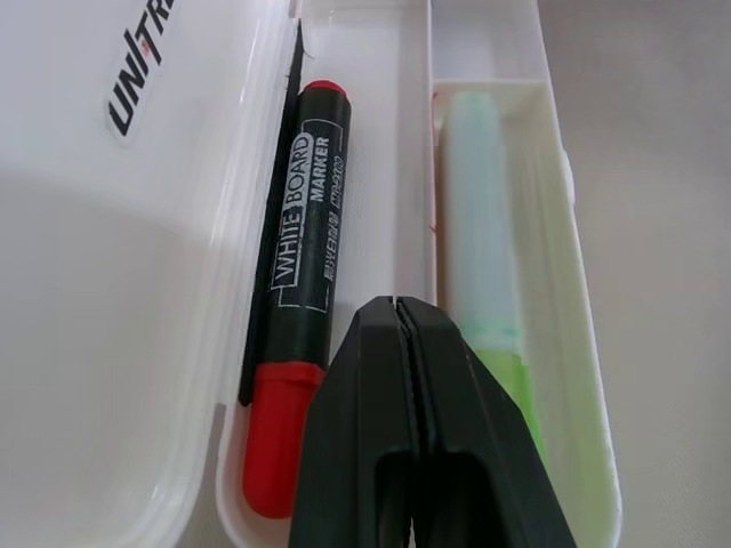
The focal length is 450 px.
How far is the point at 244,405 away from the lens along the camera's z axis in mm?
108

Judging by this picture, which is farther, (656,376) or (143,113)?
(656,376)

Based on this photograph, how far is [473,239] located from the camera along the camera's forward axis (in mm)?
126

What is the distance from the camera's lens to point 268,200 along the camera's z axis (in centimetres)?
13.1

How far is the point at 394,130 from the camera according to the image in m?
0.152

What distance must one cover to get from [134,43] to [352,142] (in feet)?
0.245

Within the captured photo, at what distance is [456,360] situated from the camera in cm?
6.8

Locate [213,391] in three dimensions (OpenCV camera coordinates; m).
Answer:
(-0.036, 0.028, 0.109)

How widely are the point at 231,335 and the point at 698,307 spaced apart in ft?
0.434

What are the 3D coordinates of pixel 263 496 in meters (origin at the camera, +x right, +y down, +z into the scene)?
(-0.021, 0.047, 0.096)

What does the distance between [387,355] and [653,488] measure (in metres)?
0.087

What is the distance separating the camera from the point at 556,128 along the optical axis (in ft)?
0.454

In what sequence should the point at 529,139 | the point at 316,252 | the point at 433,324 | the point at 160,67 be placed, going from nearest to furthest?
the point at 433,324 → the point at 160,67 → the point at 316,252 → the point at 529,139

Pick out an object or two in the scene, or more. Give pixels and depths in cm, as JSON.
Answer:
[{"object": "red marker", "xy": [299, 299], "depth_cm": 11.2}, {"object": "green marker", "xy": [484, 262], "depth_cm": 12.3}]

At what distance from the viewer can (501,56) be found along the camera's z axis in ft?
0.538

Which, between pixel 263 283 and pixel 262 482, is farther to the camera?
pixel 263 283

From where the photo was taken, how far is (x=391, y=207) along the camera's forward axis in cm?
14.0

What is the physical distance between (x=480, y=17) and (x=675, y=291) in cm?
12.4
